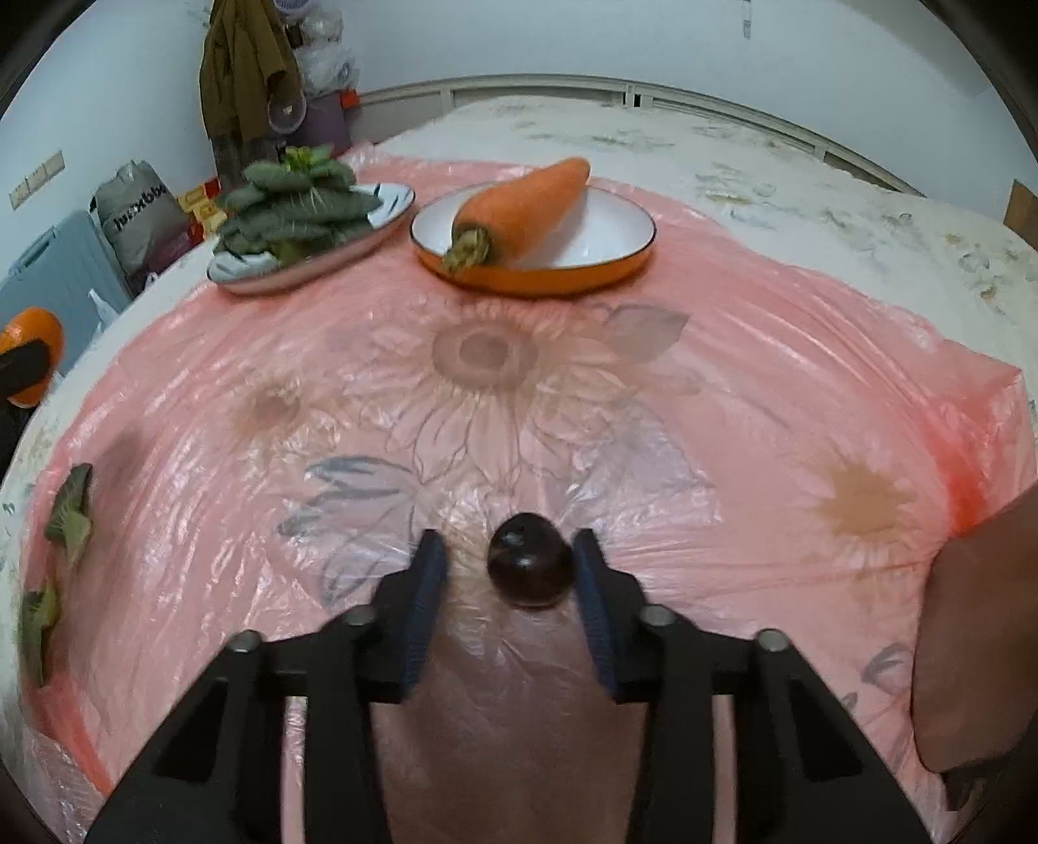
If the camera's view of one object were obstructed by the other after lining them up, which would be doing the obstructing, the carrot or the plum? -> The plum
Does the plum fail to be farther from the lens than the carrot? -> Yes
